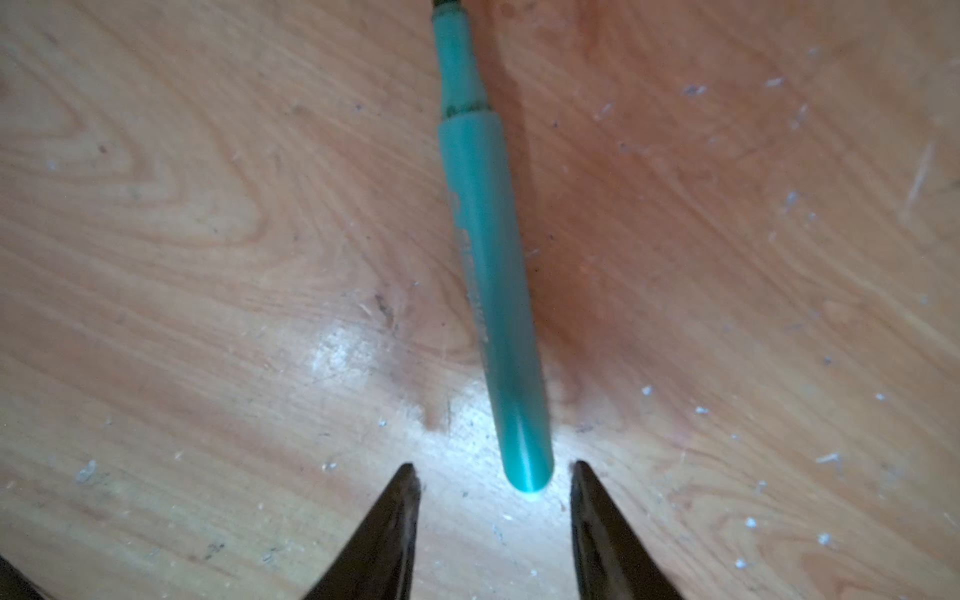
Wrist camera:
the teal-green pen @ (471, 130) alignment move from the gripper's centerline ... Left: 0.3 centimetres / up: 8.4 centimetres
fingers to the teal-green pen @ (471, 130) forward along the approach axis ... 1.8 centimetres
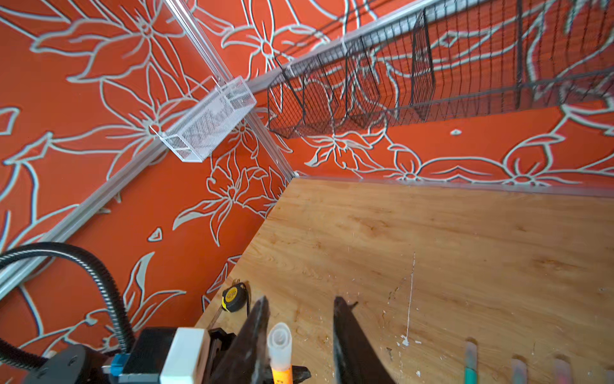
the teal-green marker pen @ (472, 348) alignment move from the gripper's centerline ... Right: 28.0 centimetres / down: 28.6 centimetres
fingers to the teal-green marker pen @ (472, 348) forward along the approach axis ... 13.4 centimetres
